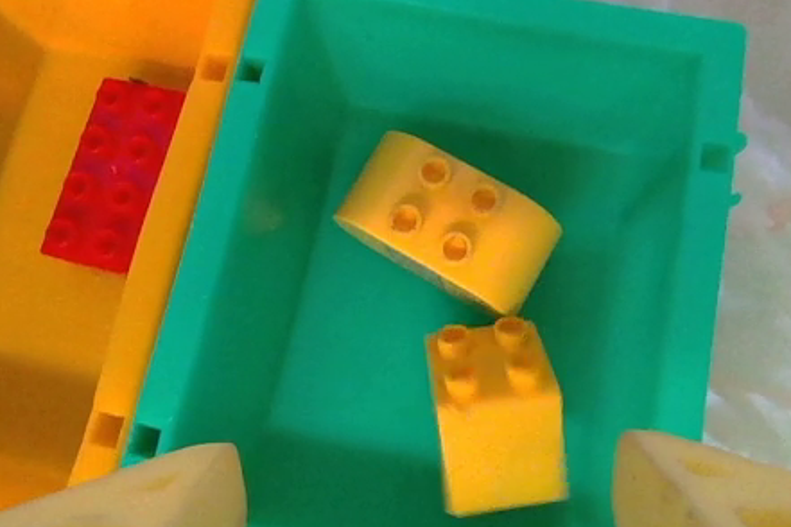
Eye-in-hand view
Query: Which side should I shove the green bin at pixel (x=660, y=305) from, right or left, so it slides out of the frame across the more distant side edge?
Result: right
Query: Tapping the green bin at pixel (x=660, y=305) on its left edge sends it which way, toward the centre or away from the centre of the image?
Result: away from the centre
